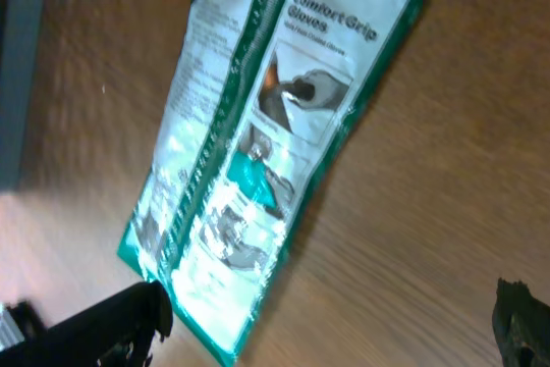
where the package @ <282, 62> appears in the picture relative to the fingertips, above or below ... above
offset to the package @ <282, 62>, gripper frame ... left 1 inch, up 2 inches, forward 5 inches
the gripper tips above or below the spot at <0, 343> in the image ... above
